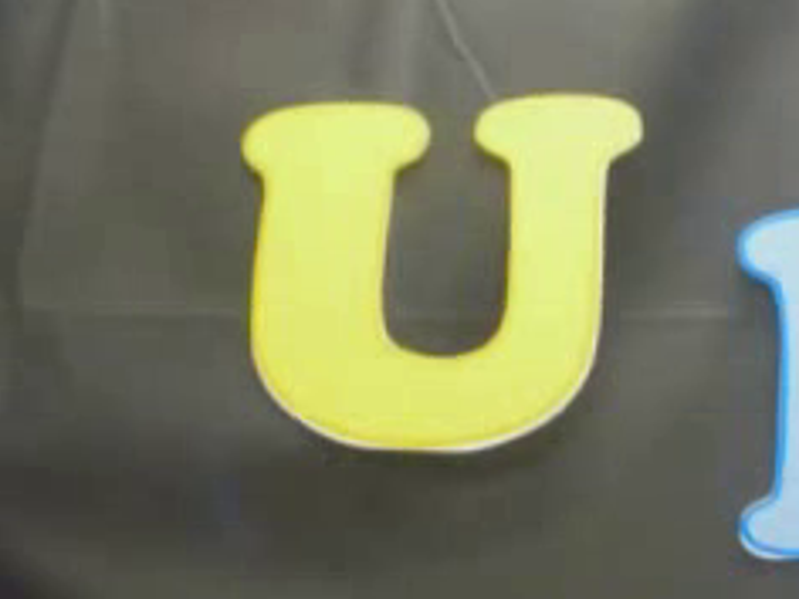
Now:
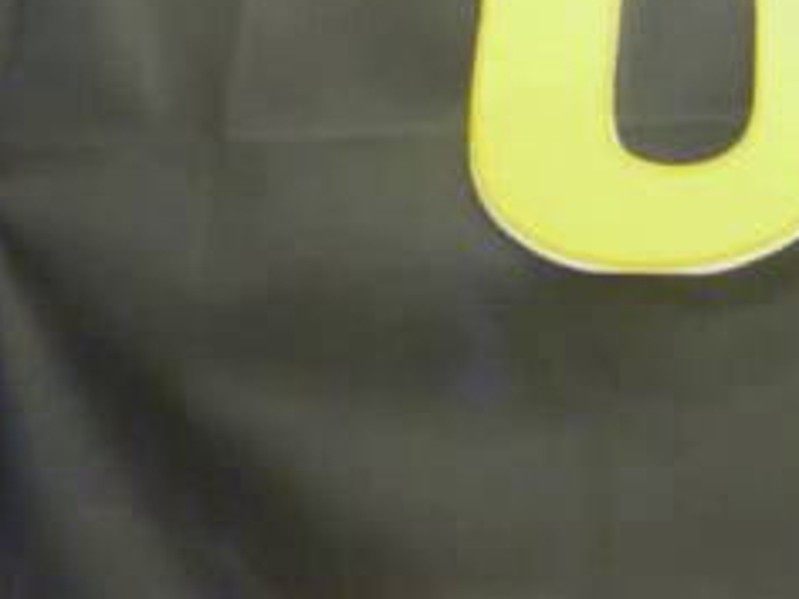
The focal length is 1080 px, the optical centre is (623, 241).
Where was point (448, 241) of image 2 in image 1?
[231, 412]
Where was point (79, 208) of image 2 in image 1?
out of view
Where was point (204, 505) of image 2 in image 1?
out of view
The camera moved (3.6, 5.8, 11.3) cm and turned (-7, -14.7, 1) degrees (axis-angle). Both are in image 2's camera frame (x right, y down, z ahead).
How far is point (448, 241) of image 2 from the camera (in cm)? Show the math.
Match in image 1: (231, 412)
Lens distortion: too large to triangulate
Estimated depth: about 84.3 cm
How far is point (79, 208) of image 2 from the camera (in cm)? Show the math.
Match in image 1: out of view, so can't triangulate
Estimated depth: about 94.7 cm
